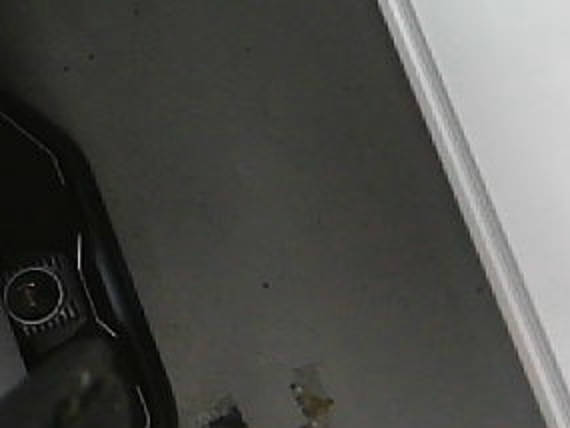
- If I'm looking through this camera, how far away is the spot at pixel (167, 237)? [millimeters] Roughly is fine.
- 1097mm.
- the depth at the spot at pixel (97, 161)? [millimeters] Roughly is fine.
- 1105mm.
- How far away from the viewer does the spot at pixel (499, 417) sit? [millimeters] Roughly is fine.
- 1085mm.
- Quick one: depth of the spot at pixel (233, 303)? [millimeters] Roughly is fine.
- 1091mm.
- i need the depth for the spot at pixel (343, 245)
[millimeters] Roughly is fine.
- 1104mm.
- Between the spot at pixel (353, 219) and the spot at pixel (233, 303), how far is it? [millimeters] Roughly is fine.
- 160mm.
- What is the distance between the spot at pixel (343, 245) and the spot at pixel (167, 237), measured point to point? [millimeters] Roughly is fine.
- 192mm.
